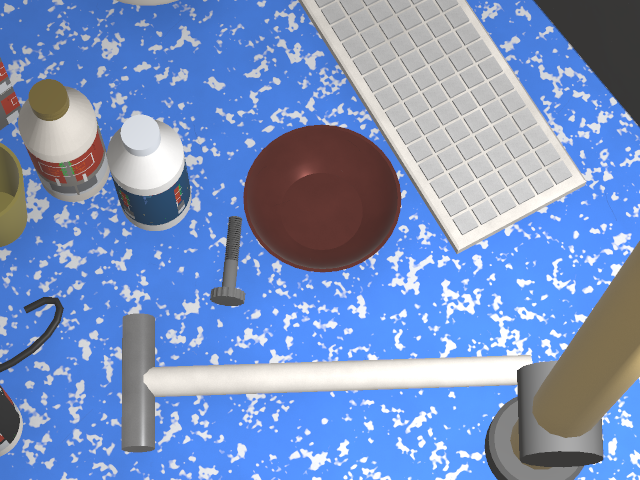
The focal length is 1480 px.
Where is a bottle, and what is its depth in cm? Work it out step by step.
Location: (64, 141)
Edge pixels: (28, 151), (99, 128)
Apparent size = sqrt((99 - 28)**2 + (151 - 128)**2) = 75 px
True size ~ 6.0 cm
Distance from the camera = focal length * true size / apparent size = 1480 * 6.0 / 75 = 118.4 cm
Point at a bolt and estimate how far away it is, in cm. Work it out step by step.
Location: (230, 268)
Edge pixels: (227, 229), (227, 305)
Apparent size = 305 - 229 = 76 px
True size ~ 6.6 cm
Distance from the camera = focal length * true size / apparent size = 1480 * 6.6 / 76 = 128.5 cm
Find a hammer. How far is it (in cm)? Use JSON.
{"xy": [280, 377], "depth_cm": 120.2}
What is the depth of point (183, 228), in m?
1.270
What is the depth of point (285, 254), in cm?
124.2
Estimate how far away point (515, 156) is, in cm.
127.9
